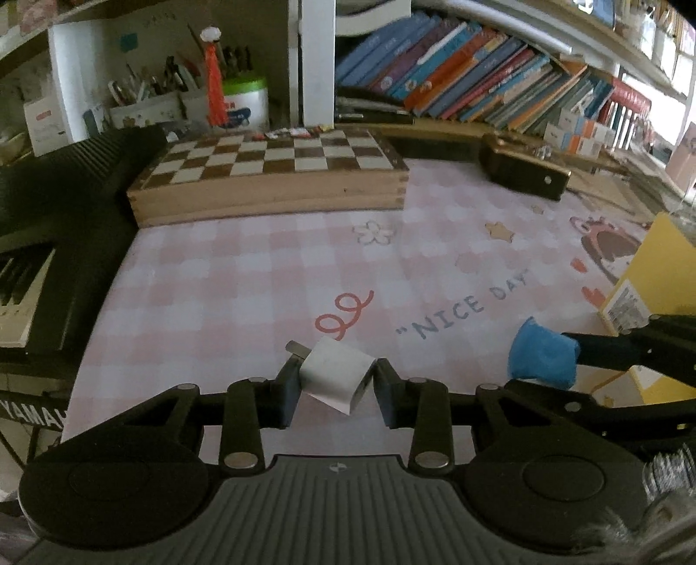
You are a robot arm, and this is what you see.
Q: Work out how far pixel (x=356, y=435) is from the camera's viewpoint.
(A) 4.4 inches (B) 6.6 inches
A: (B) 6.6 inches
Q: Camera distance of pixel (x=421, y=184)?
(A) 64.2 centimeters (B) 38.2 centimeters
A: (B) 38.2 centimeters
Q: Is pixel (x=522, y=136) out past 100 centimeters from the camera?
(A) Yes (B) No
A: (B) No
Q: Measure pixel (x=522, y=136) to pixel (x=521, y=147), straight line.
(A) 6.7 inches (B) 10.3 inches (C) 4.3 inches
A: (A) 6.7 inches
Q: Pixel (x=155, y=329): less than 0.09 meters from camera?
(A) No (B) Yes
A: (A) No
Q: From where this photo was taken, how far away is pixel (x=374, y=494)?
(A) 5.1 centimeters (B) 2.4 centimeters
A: (A) 5.1 centimeters
